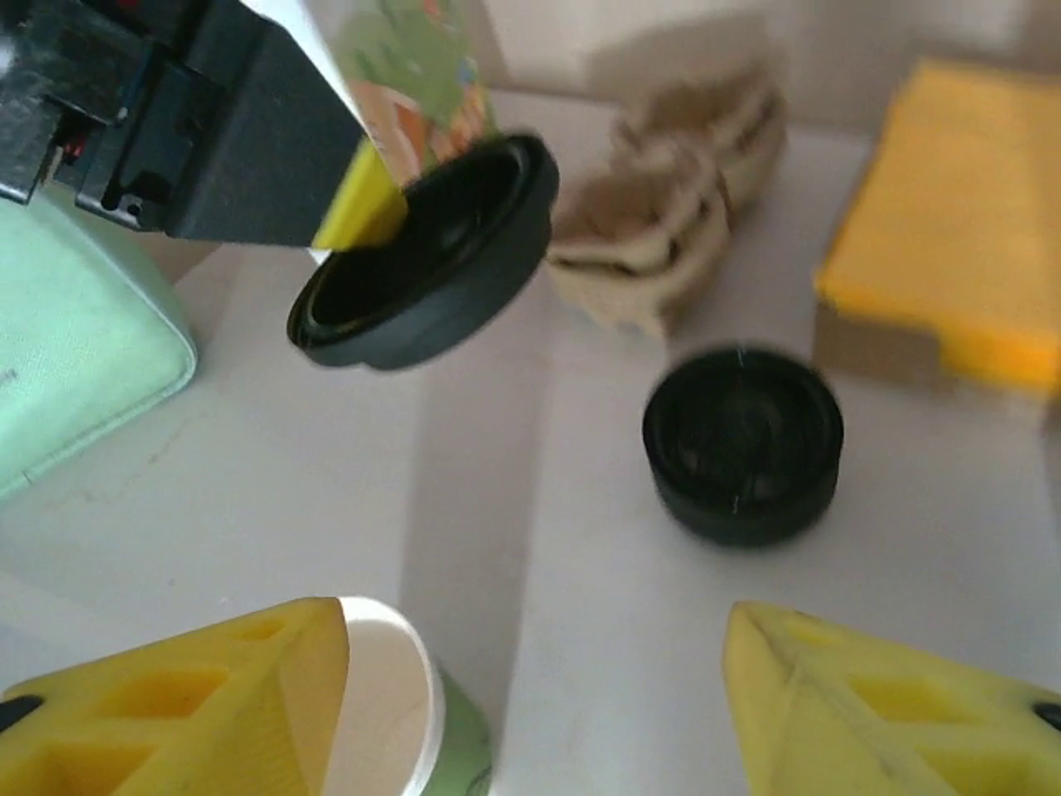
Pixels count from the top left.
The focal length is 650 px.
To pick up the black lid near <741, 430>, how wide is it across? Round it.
about 0.08 m

